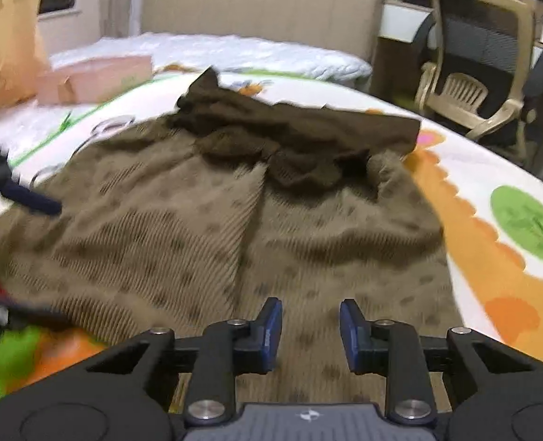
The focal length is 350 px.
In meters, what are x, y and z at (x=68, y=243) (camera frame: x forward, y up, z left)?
(0.237, -0.017, 0.156)

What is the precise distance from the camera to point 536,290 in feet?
0.75

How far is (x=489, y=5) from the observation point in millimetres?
818

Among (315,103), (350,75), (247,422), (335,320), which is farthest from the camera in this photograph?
(350,75)

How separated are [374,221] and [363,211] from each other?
0.64 inches

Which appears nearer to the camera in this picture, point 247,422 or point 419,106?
point 247,422

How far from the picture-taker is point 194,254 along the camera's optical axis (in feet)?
0.68

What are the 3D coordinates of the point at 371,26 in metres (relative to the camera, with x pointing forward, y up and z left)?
(1.301, 0.840, -0.407)

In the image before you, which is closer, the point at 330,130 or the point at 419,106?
the point at 330,130

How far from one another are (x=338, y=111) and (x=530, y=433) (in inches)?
15.70

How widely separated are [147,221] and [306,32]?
1.49m

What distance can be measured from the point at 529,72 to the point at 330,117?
93.6 cm

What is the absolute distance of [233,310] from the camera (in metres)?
0.19

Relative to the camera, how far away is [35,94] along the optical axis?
652mm

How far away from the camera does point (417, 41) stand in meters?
1.22

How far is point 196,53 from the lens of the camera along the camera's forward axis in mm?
1134

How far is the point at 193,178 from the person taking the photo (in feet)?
1.02

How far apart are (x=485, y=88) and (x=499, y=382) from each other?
50.03 inches

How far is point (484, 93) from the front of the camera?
1.00 meters

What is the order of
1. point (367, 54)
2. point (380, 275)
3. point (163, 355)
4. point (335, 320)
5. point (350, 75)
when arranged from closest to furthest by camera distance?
point (163, 355)
point (335, 320)
point (380, 275)
point (350, 75)
point (367, 54)

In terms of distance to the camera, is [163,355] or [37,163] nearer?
[163,355]

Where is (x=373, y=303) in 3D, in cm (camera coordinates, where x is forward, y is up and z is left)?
(20.6, -5.2, -6.3)

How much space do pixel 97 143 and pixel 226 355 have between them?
14.13 inches
